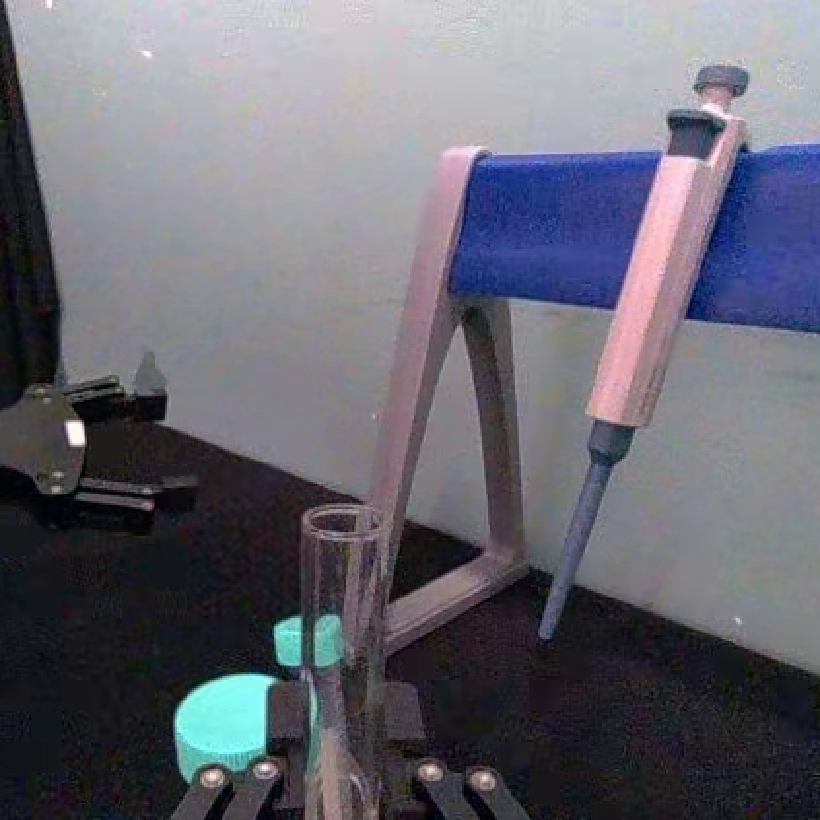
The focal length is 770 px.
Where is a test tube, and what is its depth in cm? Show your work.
Location: (352, 671)
Endpoints: (306, 681), (381, 681)
Apparent span = 381 - 306 = 75 px
Real span: about 1.4 cm
Distance = focal length * real span / apparent span = 770 * 1.4 / 75 = 14.4 cm
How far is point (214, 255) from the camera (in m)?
0.73
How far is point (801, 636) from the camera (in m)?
0.42
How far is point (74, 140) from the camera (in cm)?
85.3
